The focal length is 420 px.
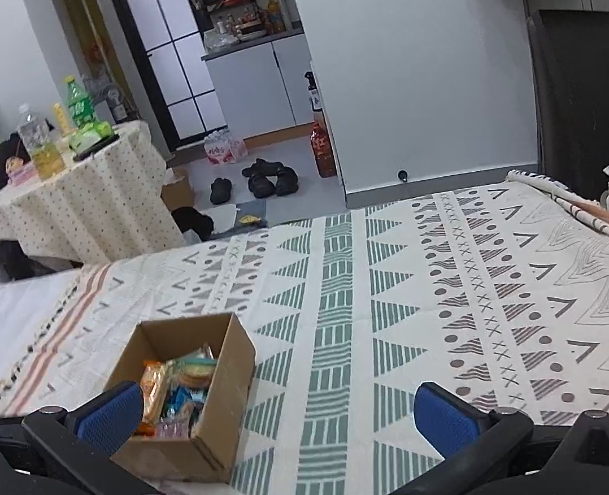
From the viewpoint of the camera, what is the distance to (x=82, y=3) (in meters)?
2.693

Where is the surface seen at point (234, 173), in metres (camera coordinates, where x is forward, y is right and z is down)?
(2.579, -0.430, -0.463)

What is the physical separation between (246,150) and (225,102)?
0.394 m

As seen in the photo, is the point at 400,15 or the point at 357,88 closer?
the point at 400,15

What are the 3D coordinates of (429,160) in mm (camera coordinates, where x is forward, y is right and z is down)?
(1761, 544, -382)

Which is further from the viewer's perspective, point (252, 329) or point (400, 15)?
point (400, 15)

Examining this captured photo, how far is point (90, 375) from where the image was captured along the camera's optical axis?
2.022 feet

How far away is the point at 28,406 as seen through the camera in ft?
1.928

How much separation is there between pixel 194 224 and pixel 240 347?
1.471 m

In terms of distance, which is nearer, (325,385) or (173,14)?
(325,385)

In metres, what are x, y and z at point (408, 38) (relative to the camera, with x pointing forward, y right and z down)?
(1.490, 0.419, -0.830)

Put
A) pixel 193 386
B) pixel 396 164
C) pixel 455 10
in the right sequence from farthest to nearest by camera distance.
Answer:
pixel 396 164, pixel 455 10, pixel 193 386

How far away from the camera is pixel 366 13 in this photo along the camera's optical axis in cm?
146.3

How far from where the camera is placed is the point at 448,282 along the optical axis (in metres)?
0.599

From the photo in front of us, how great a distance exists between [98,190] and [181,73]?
2.536 meters

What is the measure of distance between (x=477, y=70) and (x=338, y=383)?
149.9 cm

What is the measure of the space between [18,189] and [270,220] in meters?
1.145

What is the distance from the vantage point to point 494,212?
2.319ft

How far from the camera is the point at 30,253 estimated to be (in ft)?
3.259

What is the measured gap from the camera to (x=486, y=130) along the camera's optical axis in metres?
1.638

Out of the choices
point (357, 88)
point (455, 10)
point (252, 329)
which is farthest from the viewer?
point (357, 88)

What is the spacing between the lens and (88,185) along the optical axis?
101.2cm

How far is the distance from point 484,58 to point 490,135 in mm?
338
